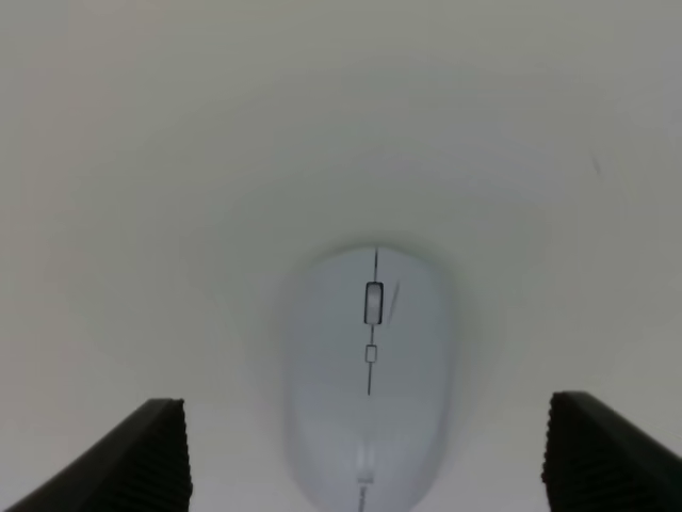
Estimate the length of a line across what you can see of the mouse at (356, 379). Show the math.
Physical span ≈ 6.5 cm
Endpoints: (285, 379), (450, 379)
Span in pixels = 450 − 285 = 165 px
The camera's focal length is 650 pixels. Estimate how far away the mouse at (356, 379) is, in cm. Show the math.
Distance from the camera = focal length × physical span / span in pixels = 650 × 6.5 / 165 = 25.6 cm
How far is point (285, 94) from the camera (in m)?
0.27
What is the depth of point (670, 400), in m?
0.26
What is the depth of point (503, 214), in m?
0.26
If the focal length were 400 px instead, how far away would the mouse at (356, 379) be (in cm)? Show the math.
Distance from the camera = focal length × physical span / span in pixels = 400 × 6.5 / 165 = 15.8 cm
